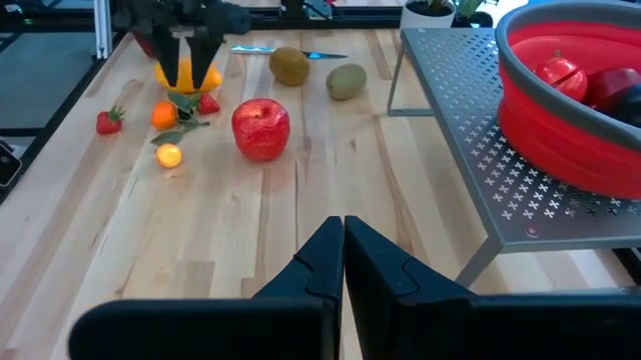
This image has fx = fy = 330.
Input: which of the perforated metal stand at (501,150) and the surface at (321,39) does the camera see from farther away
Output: the surface at (321,39)
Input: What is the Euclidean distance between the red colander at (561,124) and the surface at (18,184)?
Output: 581mm
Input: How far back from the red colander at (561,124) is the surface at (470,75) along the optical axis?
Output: 148mm
